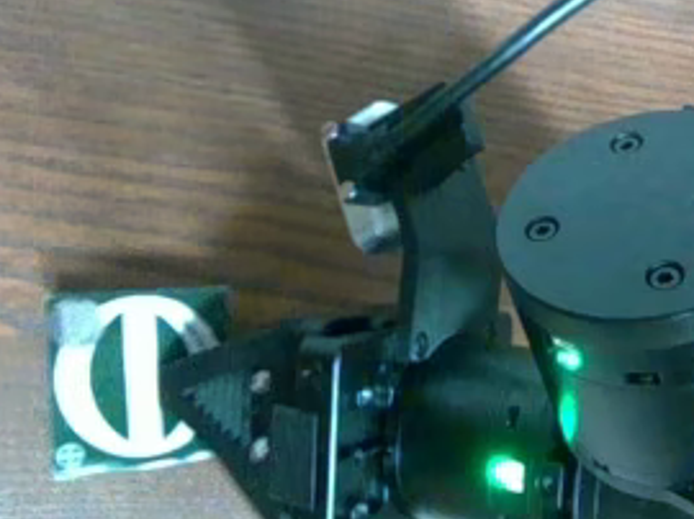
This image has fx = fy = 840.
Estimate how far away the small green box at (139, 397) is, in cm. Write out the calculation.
Physical span ≈ 6.2 cm
Edges: (137, 292), (142, 469)
Apparent span = √((142 - 137)² + (469 - 292)²) = 177 px
Depth = focal length × physical span / apparent span = 840 × 6.2 / 177 = 29.4 cm
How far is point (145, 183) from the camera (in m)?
0.325
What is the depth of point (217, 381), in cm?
26.5
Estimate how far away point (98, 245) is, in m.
0.316
